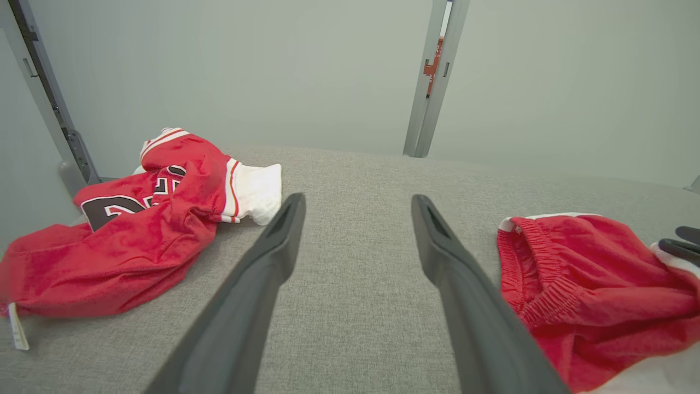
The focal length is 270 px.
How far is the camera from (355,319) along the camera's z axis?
20.1 centimetres

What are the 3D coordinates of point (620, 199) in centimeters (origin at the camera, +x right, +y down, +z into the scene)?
(42.8, 1.7, 40.5)

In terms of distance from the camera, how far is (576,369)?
0.179 m

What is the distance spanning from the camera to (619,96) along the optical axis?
687 mm

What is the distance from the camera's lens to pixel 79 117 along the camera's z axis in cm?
71.2

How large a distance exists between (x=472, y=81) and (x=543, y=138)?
11.14 inches

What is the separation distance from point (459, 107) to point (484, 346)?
75.0 centimetres

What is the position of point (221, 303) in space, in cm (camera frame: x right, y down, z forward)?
(-3.0, 2.7, 6.2)

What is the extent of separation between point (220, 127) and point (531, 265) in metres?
0.761

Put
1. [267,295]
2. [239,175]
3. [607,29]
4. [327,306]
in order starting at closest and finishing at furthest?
[267,295] < [327,306] < [239,175] < [607,29]

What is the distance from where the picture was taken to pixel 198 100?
697 mm

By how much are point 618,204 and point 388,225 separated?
0.377m

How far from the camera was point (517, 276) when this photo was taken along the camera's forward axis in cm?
23.6

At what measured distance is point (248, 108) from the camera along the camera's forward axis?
70.8 centimetres

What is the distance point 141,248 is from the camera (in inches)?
8.04

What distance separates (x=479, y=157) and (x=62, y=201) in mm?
1058

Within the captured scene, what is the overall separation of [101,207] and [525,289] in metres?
0.372

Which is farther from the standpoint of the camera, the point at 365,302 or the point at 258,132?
the point at 258,132

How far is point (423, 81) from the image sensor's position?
2.229ft

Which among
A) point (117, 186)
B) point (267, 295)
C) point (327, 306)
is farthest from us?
point (117, 186)

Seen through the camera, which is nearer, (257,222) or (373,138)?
(257,222)

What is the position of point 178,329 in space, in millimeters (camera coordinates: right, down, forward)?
(-122, 100, 185)

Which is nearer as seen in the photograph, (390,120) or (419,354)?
(419,354)
